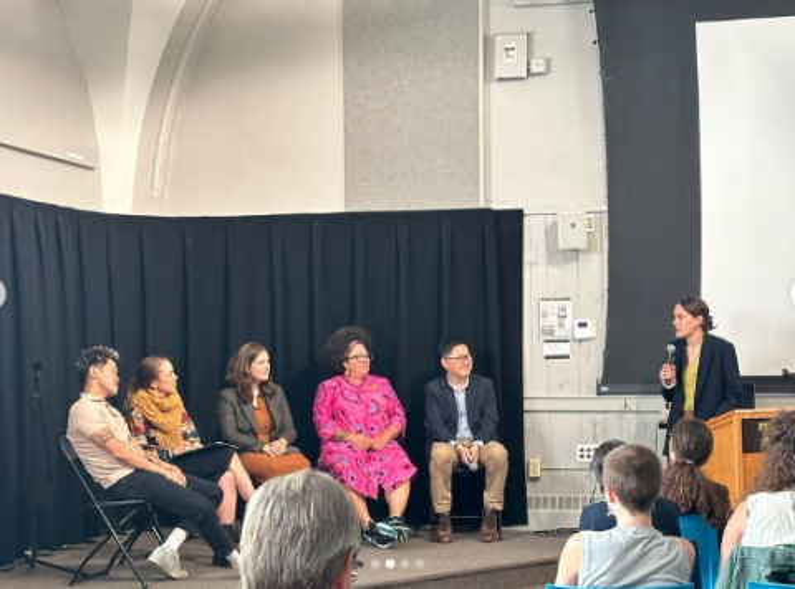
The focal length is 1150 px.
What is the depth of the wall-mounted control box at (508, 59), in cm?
728.5
